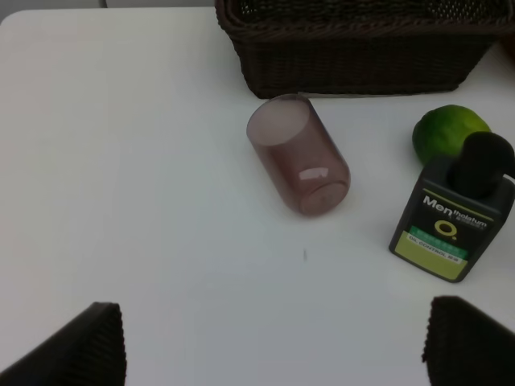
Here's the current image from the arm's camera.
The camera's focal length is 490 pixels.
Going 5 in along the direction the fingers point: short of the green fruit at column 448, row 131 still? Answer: Yes
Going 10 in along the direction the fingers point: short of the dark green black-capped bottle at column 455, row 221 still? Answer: No
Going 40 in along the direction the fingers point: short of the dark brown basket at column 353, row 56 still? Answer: No
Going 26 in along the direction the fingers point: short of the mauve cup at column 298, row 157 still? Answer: No
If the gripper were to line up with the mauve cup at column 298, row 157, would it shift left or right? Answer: Right
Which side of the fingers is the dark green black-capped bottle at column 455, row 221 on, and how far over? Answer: 133 mm to the right
